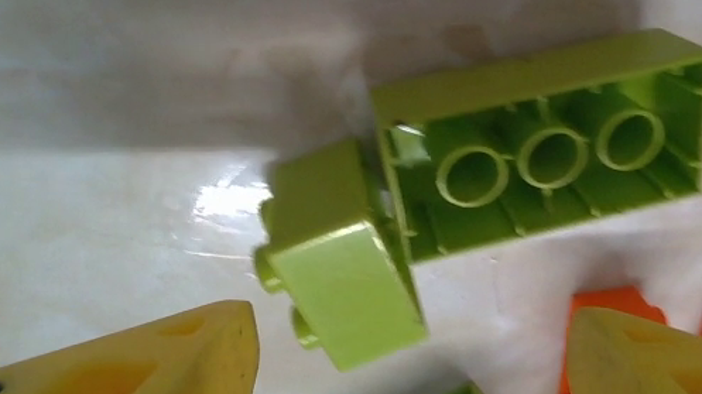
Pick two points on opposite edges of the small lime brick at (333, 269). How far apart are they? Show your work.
Physical size ≈ 4.3 cm
Edges: (290, 161), (370, 361)
Size in pixels = √((370 − 290)² + (361 − 161)²) = 215 px
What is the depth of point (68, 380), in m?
0.07
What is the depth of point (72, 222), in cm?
11.8
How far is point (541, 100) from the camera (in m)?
0.10
